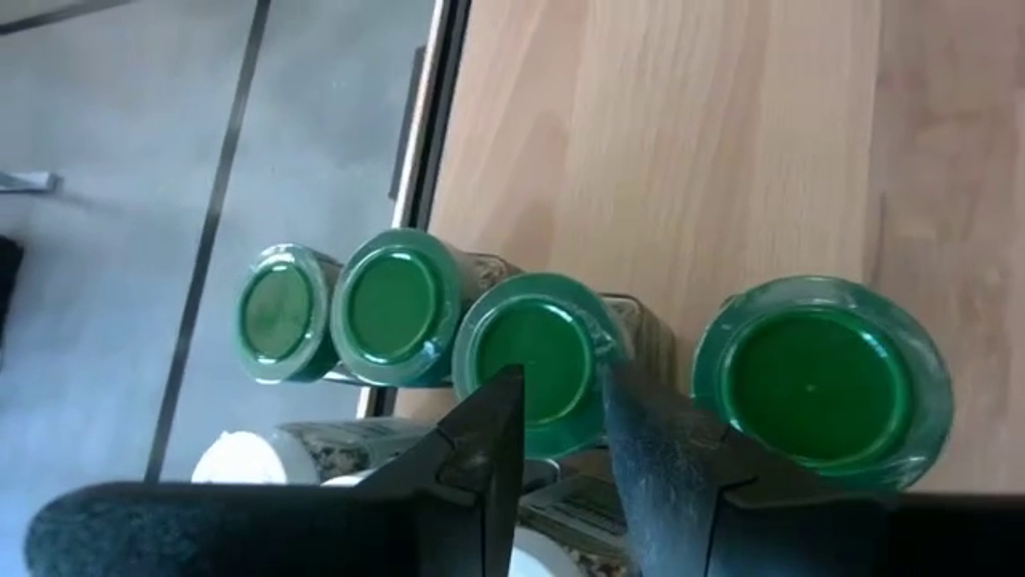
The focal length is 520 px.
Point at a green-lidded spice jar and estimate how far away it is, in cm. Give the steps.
Location: (414, 281)
Edge pixels: (365, 380), (447, 244)
Size in the image = √((447 − 365)² + (380 − 244)²) = 159 px
Real size ≈ 4.3 cm
Depth = focal length × real size / size in the image = 520 × 4.3 / 159 = 14.1 cm
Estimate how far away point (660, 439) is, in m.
0.075
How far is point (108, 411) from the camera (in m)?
1.752
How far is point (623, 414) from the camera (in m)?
0.093
